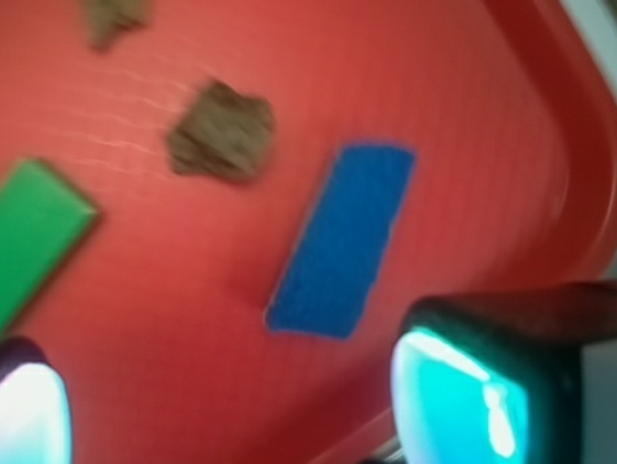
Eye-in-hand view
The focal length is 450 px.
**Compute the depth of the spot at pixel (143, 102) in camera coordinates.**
Its depth is about 15.3 centimeters.

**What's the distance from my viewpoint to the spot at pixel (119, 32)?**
15.0 centimeters or so.

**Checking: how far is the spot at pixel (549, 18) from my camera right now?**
Somewhere near 16.7 centimeters.

